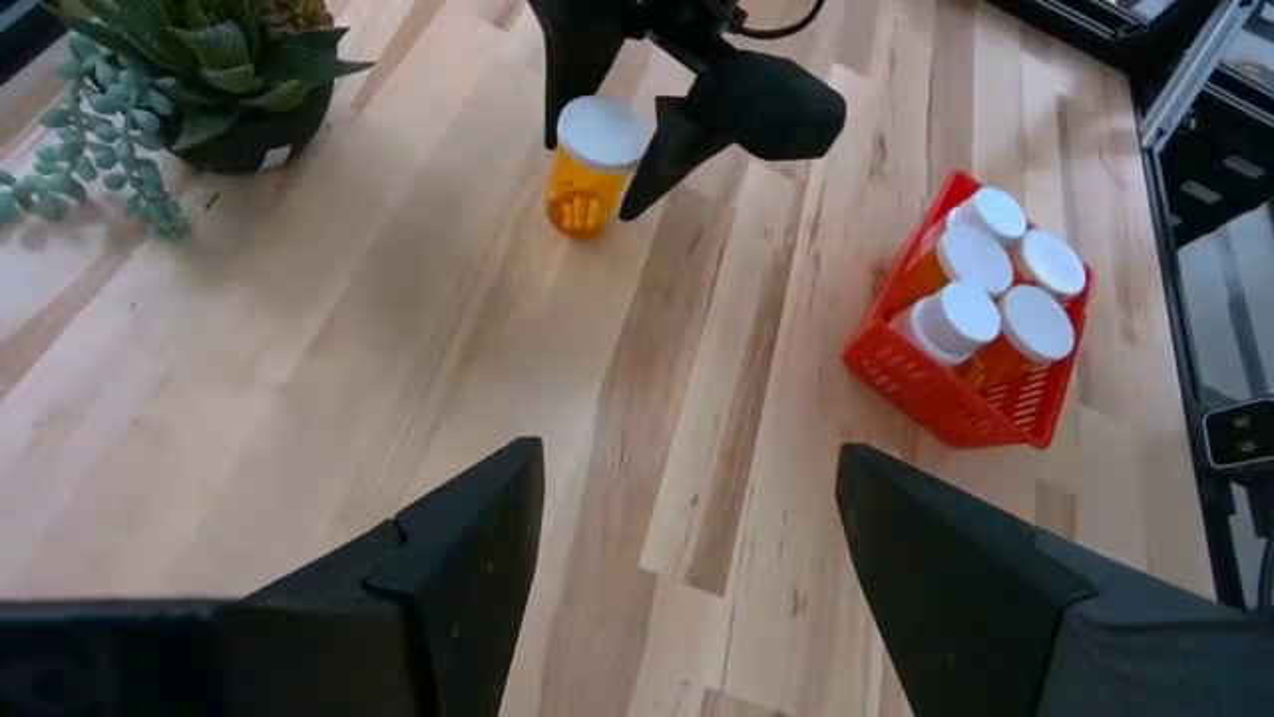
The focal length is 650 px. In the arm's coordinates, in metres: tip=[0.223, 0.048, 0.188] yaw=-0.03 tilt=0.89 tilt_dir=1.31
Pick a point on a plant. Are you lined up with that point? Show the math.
Plant: at (210, 70)
Going straight down, the gripper lands at: (544, 625)
Gap right in the image ≈ -0.150 m
Gap up in the image ≈ 0.172 m
Image right, in the arm's axes = (cos(yaw), sin(yaw)) = (cos(-0.03), sin(-0.03)) = (1.000, -0.030)
Image up, in the arm's axes = (-sin(yaw), cos(yaw)) = (0.030, 1.000)
Move = gap right × image right + gap up × image up = -0.150 × (1.000, -0.030) + 0.172 × (0.030, 1.000) = (-0.145, 0.176) m
Goal = tip + move = (0.223, 0.048) + (-0.145, 0.176) = (0.078, 0.224) m
Length of the move = √((-0.145)² + 0.176²) = 0.228 m
Lined up (within 0.02 m)? 0.228 ≥ 0.02, so no
